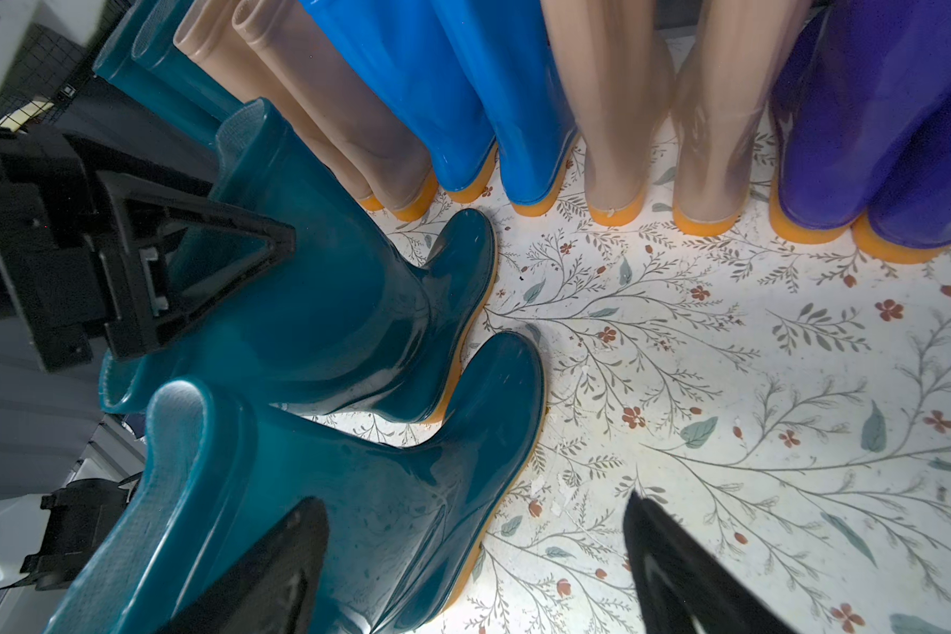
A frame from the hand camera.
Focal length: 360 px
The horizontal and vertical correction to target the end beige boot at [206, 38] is 251 mm left and 151 mm up.
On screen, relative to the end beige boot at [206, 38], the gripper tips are lower.
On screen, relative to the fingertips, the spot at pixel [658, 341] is higher.
